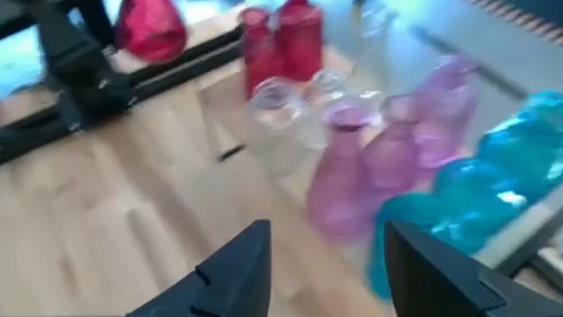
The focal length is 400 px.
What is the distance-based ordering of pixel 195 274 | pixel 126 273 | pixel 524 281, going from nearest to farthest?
1. pixel 195 274
2. pixel 524 281
3. pixel 126 273

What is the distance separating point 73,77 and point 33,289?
32.9 centimetres

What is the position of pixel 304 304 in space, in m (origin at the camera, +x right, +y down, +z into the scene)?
(0.029, 0.183, 0.491)

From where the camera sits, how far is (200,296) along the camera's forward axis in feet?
0.207

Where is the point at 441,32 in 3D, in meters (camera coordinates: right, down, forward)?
(0.908, -0.712, 2.221)

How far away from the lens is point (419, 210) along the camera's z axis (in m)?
0.304

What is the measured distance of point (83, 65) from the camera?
2.116 feet

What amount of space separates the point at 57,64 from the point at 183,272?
0.372 metres

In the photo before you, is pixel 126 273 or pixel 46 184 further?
pixel 46 184

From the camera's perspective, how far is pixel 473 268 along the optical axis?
0.240ft

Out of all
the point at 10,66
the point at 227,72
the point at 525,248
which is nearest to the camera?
the point at 525,248

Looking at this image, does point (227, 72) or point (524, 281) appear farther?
point (227, 72)

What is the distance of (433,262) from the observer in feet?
0.250

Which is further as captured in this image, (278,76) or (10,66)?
(10,66)

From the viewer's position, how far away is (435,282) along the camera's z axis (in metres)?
0.074

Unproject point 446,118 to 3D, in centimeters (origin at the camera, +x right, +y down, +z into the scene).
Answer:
(15.1, -3.6, 35.6)

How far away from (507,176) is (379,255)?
118 millimetres

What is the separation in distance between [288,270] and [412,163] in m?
0.240

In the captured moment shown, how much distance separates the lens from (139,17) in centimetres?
36.8

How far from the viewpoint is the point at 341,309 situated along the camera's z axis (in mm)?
484

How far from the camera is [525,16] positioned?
7.399 ft

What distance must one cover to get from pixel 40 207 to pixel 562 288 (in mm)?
736

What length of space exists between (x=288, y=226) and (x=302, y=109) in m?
0.221
